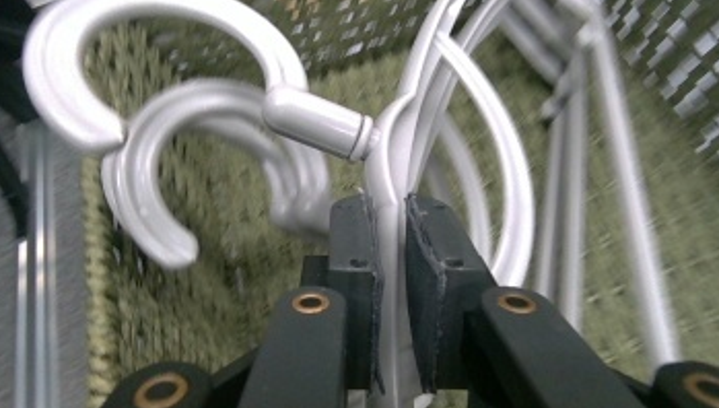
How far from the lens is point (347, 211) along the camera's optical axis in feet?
0.31

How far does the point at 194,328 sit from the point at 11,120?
1.29 m

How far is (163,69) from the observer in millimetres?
229

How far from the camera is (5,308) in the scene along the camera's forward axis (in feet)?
2.98

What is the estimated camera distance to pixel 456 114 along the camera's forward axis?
26.0cm

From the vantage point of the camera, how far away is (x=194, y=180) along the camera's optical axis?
0.22 metres

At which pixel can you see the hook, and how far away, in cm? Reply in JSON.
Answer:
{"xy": [161, 9], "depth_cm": 9.8}

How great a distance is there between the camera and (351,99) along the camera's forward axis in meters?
0.27

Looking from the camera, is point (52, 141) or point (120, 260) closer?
point (120, 260)

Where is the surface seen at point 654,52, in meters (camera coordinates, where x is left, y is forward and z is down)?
(-0.155, 0.241, -0.080)

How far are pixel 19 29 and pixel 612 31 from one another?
1.17 metres

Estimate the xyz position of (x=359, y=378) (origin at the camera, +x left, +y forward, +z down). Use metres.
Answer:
(0.000, 0.078, 0.030)

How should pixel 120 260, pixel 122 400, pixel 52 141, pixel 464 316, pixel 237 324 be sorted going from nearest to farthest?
1. pixel 122 400
2. pixel 464 316
3. pixel 120 260
4. pixel 237 324
5. pixel 52 141

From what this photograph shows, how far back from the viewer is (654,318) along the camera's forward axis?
0.20 m

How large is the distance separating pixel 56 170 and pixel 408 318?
121.3 centimetres

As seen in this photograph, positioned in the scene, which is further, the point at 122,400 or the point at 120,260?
the point at 120,260

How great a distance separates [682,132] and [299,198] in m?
0.21

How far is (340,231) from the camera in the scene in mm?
89
